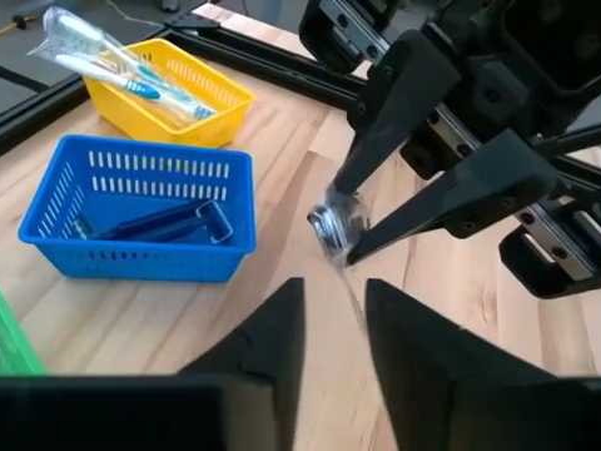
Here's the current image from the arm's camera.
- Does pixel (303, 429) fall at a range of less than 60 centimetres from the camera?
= Yes
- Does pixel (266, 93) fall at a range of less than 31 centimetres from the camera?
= No
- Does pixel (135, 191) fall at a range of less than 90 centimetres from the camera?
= Yes
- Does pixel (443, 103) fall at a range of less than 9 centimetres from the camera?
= No
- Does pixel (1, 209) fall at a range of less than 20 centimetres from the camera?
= No
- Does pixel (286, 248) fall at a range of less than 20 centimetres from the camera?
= No
